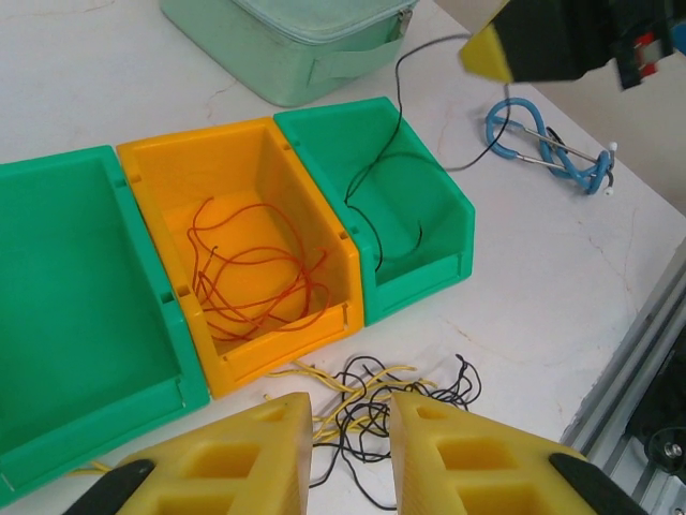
> Before I do anything, I need to know how wide the orange bin is. Answer in a sentence.
It's about 119mm across.
> How big is the orange bin along its longest side? Answer in a sentence.
I make the orange bin about 180mm.
> Measure the straight-line distance from the orange bin at column 239, row 174 to the soft mint zip case at column 294, row 50. Tell me briefly.
143mm
